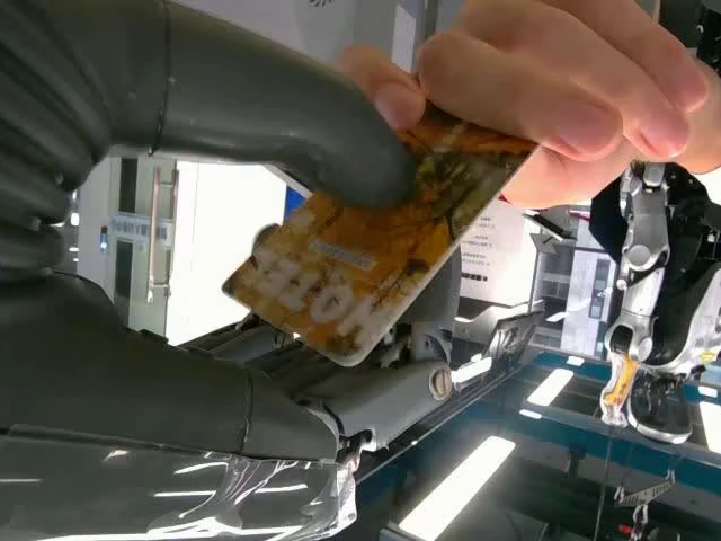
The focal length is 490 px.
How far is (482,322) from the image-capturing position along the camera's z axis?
309.29 inches

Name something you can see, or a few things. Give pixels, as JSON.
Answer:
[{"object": "orange room key card", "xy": [379, 271]}]

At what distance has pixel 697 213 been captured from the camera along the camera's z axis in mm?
1567

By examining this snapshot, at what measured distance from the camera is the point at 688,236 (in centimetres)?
157.3

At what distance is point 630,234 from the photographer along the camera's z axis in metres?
1.57
